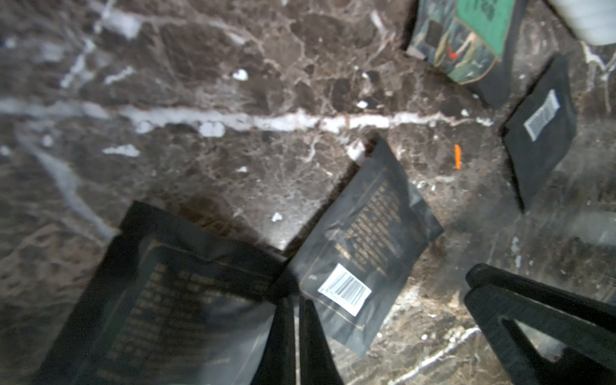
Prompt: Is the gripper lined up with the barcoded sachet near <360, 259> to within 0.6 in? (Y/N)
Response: N

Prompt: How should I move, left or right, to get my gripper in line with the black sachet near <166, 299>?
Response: The black sachet near <166, 299>? left.

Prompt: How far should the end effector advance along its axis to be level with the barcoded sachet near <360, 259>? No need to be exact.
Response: 2 cm more.

